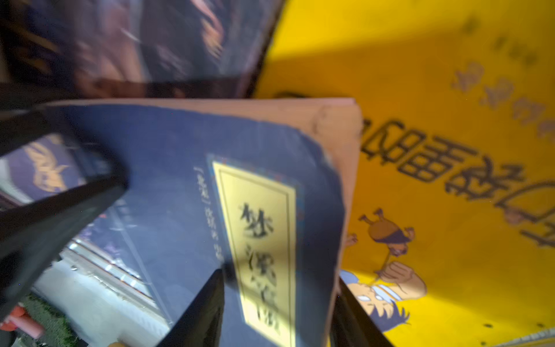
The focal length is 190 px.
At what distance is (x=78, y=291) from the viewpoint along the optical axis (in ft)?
1.18

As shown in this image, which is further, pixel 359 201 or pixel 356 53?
pixel 359 201

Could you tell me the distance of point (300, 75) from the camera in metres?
0.07

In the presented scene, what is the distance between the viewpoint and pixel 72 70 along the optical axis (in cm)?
9.0

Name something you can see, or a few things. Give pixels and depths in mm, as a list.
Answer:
- labelled book [186, 186]: 78 mm
- yellow cover [450, 210]: 70 mm
- thin navy paperback [168, 186]: 84 mm

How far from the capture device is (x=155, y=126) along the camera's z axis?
71 millimetres

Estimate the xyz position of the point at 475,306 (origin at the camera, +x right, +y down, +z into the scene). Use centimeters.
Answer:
(8.8, 5.6, 8.4)

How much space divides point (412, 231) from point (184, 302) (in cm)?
14.3

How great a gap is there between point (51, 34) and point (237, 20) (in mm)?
88

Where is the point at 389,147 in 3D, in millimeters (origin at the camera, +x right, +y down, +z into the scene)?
(41, -7, 68)

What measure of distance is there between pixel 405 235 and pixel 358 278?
0.115 ft

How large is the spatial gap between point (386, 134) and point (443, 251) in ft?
0.17

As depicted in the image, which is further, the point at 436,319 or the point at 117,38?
the point at 436,319

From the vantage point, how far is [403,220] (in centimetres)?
7.8

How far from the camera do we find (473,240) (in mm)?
73

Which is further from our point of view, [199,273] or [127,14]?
[199,273]

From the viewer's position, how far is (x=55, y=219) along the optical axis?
0.07 m

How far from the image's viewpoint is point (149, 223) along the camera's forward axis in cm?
10.6
